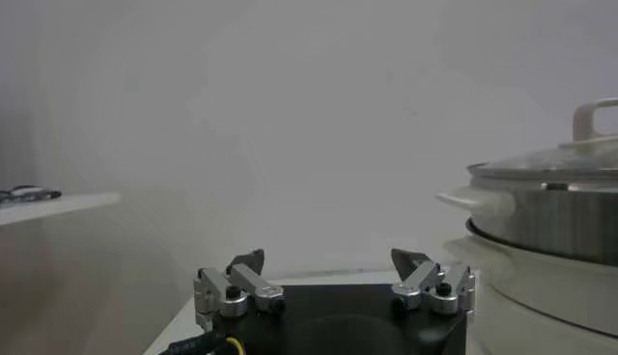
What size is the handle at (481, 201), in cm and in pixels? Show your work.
Real span ~ 7.8 cm
Edges: (436, 195), (515, 207)
Apparent span = sqrt((515 - 436)**2 + (207 - 195)**2) = 80 px
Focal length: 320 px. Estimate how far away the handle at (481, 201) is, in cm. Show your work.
Distance from the camera = focal length * real span / apparent span = 320 * 7.8 / 80 = 31.2 cm
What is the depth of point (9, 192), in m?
0.487
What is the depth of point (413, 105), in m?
0.655
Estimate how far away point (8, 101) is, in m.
0.637
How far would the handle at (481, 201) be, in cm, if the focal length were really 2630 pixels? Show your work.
Distance from the camera = focal length * real span / apparent span = 2630 * 7.8 / 80 = 256.4 cm
